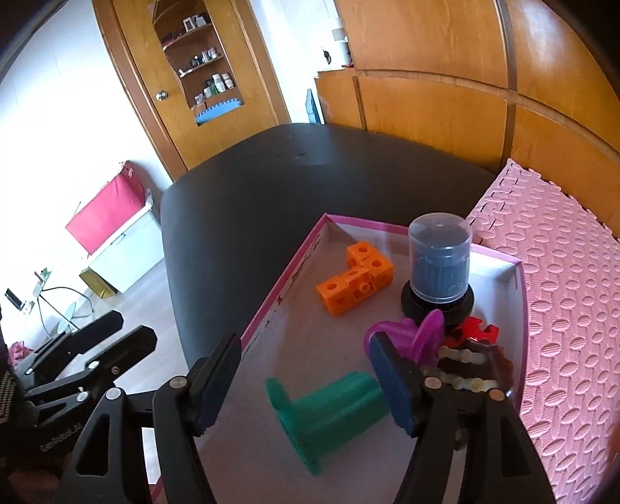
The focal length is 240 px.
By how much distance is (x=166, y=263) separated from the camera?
15.42 inches

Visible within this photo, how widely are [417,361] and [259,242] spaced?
259mm

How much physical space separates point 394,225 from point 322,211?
0.509 feet

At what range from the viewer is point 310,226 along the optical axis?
312 millimetres

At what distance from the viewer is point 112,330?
148 mm

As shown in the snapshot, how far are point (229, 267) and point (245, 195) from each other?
189mm

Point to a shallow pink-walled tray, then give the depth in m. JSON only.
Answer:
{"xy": [271, 294], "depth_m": 0.174}

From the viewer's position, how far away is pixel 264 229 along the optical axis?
33.9cm

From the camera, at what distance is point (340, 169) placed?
1.326 ft

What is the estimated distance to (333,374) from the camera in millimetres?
152

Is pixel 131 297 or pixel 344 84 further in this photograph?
pixel 131 297

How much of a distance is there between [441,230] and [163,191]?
1.765 m

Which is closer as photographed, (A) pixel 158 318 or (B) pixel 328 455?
(B) pixel 328 455

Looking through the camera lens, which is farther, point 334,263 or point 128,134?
point 128,134

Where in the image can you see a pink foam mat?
[562,310]

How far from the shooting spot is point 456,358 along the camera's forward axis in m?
0.098

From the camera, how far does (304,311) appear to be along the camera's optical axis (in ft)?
0.617

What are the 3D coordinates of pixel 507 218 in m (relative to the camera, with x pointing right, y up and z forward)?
(0.235, 0.060, 0.198)

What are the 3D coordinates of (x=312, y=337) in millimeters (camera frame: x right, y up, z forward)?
(6, -50, 173)
